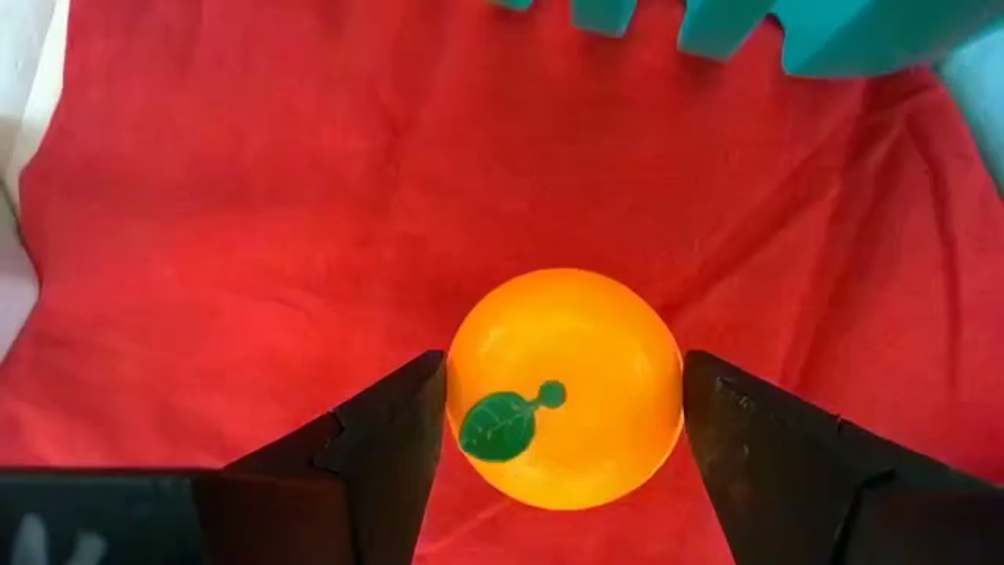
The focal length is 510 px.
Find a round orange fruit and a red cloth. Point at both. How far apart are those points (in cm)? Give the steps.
Round orange fruit: at (562, 360), depth ≈ 9.6 cm
Red cloth: at (322, 159), depth ≈ 14.2 cm
Gap across the image ≈ 8.0 cm
Depth gap = 14.2 − 9.6 = 4.6 cm
Straight-line distance = √(gap across the image² + depth gap²) = √(8.0² + 4.6²) = 9.2 cm
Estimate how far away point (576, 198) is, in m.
0.135
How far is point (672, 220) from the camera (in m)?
0.133
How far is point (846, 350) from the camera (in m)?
0.127
